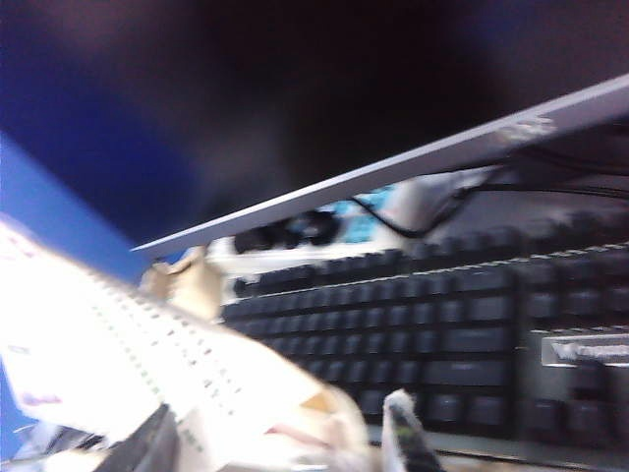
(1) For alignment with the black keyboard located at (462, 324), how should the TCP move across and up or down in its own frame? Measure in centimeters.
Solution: 9.0 centimetres to the right and 10.3 centimetres down
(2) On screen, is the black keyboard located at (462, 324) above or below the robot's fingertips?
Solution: above
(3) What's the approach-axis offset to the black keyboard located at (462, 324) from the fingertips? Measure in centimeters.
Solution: 13.8 centimetres
